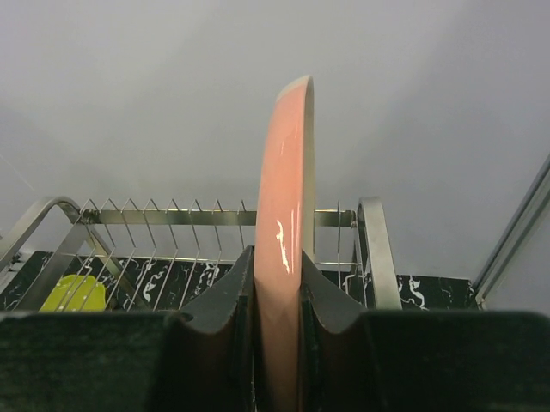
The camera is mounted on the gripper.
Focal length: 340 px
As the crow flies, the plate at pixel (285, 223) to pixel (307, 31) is 39.7 cm.
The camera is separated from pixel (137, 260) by 86.1 cm.
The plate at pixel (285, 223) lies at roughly 10.1 cm from the camera.
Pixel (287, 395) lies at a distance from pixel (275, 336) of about 1.6 cm.
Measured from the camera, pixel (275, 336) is 9.6 cm away.
